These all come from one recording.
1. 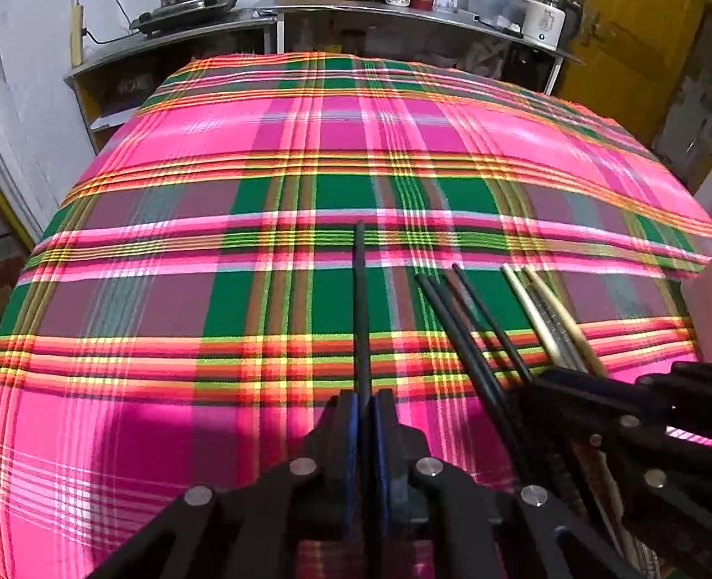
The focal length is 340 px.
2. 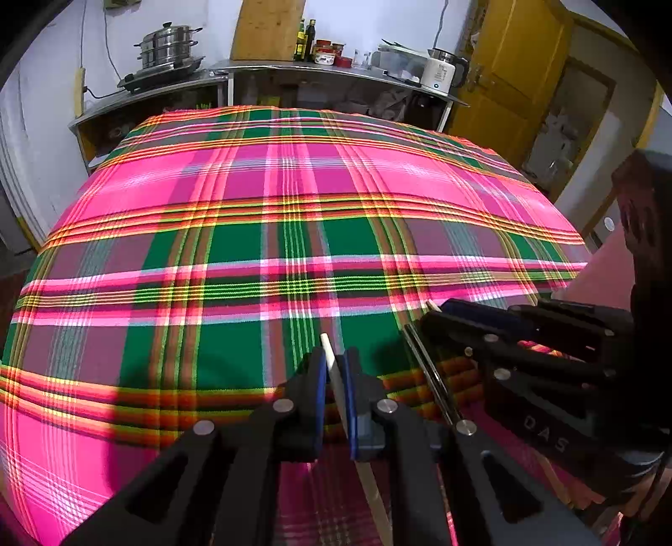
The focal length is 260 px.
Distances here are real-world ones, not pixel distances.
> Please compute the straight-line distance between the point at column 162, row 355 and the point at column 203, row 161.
~19.7 centimetres
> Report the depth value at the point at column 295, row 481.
~8.9 centimetres
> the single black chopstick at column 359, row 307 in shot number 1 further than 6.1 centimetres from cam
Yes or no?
Yes
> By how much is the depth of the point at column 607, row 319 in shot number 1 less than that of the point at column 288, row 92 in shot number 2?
86.1 centimetres
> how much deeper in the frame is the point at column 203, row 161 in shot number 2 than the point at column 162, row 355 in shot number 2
~10.5 centimetres
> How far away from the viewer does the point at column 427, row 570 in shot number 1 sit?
~8.7 centimetres
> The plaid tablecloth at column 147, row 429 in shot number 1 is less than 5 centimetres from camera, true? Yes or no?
No
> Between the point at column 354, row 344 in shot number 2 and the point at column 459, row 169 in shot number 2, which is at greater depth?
The point at column 459, row 169 in shot number 2
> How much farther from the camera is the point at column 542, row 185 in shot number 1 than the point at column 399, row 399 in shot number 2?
10.2 centimetres
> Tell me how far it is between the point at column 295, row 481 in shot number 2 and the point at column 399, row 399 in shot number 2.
~6.5 centimetres
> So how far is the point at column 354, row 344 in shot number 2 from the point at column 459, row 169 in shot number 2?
~31.4 centimetres
